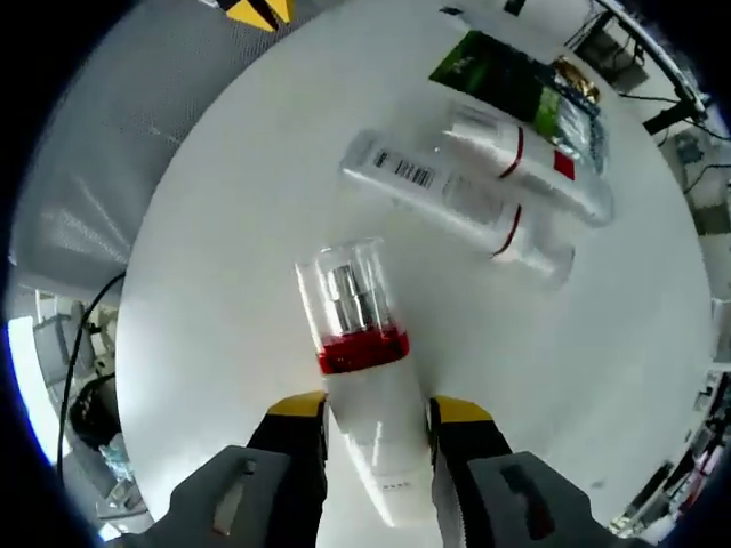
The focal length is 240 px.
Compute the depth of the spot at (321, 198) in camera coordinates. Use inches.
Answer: 4.8 in
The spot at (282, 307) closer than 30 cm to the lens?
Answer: yes
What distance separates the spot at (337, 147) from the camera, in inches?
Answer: 4.7 in
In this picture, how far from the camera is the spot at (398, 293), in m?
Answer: 0.122 m
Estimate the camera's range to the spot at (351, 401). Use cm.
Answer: 8.5 cm
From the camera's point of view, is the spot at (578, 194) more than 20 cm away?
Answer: no
